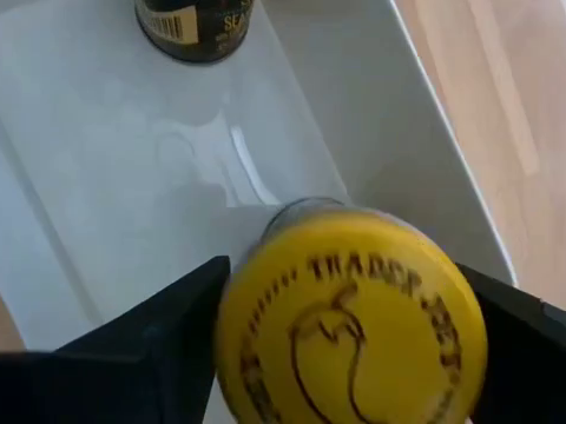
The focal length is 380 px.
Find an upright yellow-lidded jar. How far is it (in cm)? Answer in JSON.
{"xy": [350, 318], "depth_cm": 6.5}
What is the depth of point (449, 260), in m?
0.070
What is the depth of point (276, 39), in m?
0.180
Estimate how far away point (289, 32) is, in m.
0.173
